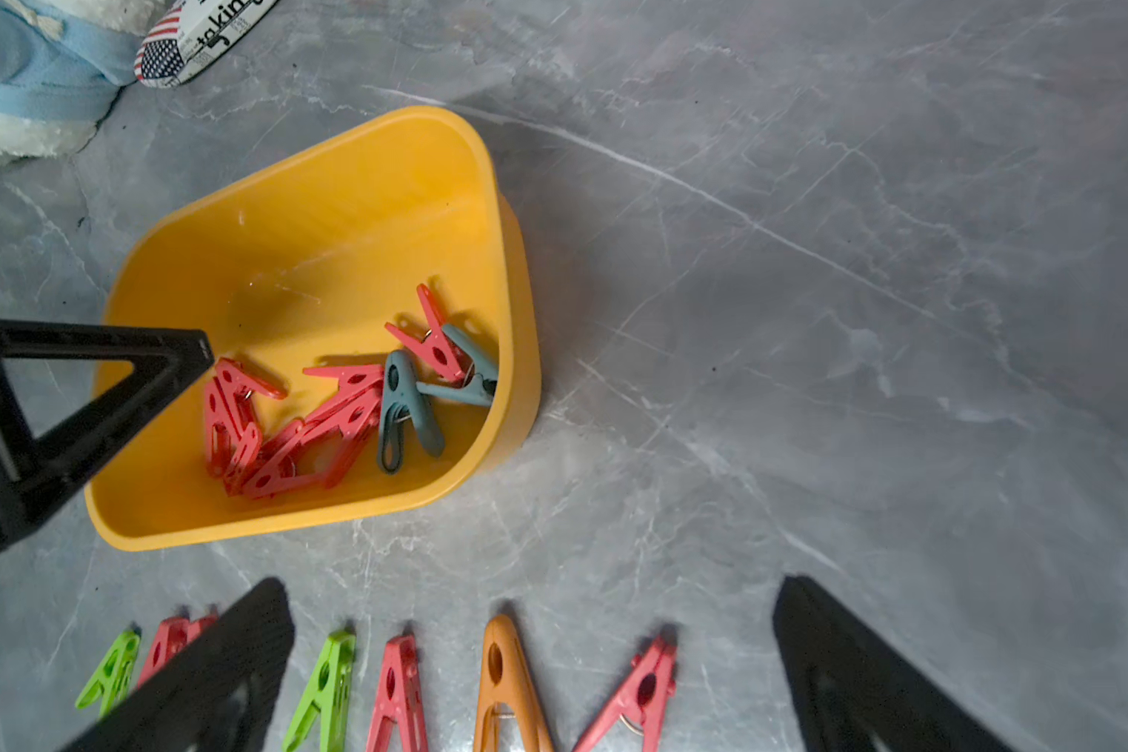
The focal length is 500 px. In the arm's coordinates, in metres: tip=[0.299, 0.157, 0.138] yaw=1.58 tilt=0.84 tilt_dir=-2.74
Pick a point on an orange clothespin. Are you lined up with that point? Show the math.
Orange clothespin: pixel (506, 686)
Where the gripper would land if lowered straight down: (643, 541)
Gap right in the picture ~ -0.056 m
Gap up in the picture ~ -0.052 m
Picture right, in the arm's axes = (cos(yaw), sin(yaw)) = (cos(1.58), sin(1.58)) = (-0.009, 1.000)
Picture up, in the arm's axes = (-sin(yaw), cos(yaw)) = (-1.000, -0.009)
Move = gap right * picture right + gap up * picture up = -0.056 * (-0.009, 1.000) + (-0.052) * (-1.000, -0.009) = (0.053, -0.056) m
New position = tip + move = (0.299, 0.157) + (0.053, -0.056) = (0.352, 0.101) m
Length of the move = sqrt(0.053**2 + (-0.056)**2) = 0.077 m
Lined up (within 0.02 m)? 0.077 >= 0.02, so no
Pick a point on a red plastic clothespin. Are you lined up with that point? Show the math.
Red plastic clothespin: pixel (432, 349)
Where the gripper would land if lowered straight down: (643, 541)
Gap right in the picture ~ -0.097 m
Gap up in the picture ~ 0.083 m
Picture right, in the arm's axes = (cos(yaw), sin(yaw)) = (cos(1.58), sin(1.58)) = (-0.009, 1.000)
Picture up, in the arm's axes = (-sin(yaw), cos(yaw)) = (-1.000, -0.009)
Move = gap right * picture right + gap up * picture up = -0.097 * (-0.009, 1.000) + 0.083 * (-1.000, -0.009) = (-0.082, -0.098) m
New position = tip + move = (0.299, 0.157) + (-0.082, -0.098) = (0.217, 0.059) m
Length of the move = sqrt((-0.082)**2 + (-0.098)**2) = 0.128 m
Lined up (within 0.02 m)? 0.128 >= 0.02, so no
